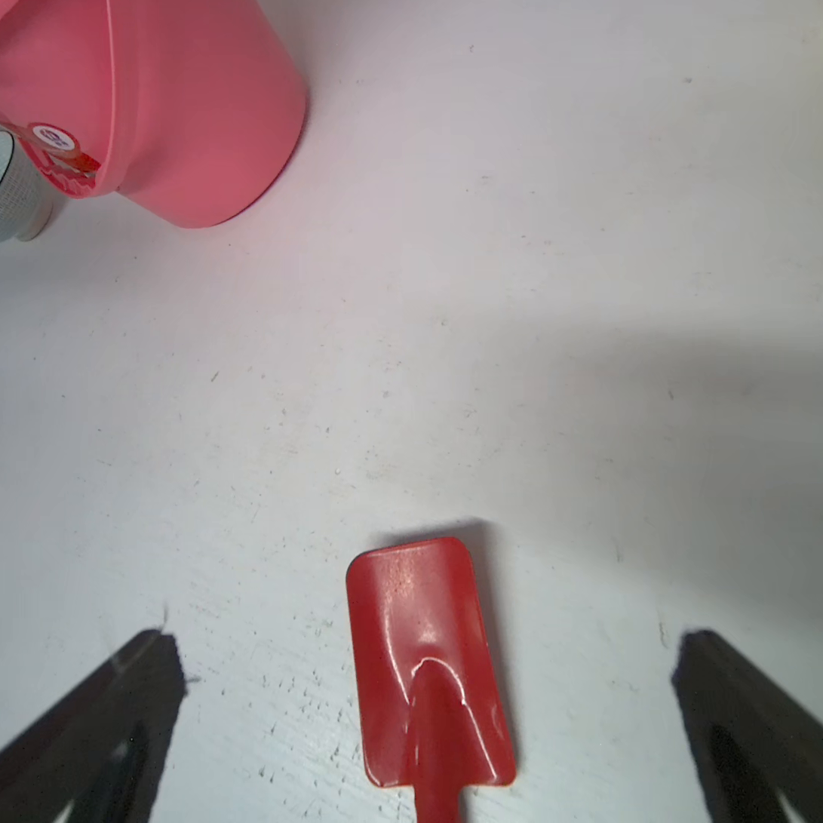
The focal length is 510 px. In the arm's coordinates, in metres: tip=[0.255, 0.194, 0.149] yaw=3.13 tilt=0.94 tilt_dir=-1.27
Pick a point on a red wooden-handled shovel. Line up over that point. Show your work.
Red wooden-handled shovel: at (431, 663)
Going straight down, the gripper lands at: (561, 627)
Error right in the image ≈ -0.057 m
Error up in the image ≈ -0.015 m
Image right, in the arm's axes = (cos(yaw), sin(yaw)) = (cos(3.13), sin(3.13)) = (-1.000, 0.012)
Image up, in the arm's axes = (-sin(yaw), cos(yaw)) = (-0.012, -1.000)
Move = error right × image right + error up × image up = -0.057 × (-1.000, 0.012) + (-0.015) × (-0.012, -1.000) = (0.057, 0.014) m
Goal = tip + move = (0.255, 0.194) + (0.057, 0.014) = (0.312, 0.208) m
Distance to move = √(0.057² + 0.014²) = 0.059 m
Lined up already (within 0.02 m)? 0.059 ≥ 0.02, so no
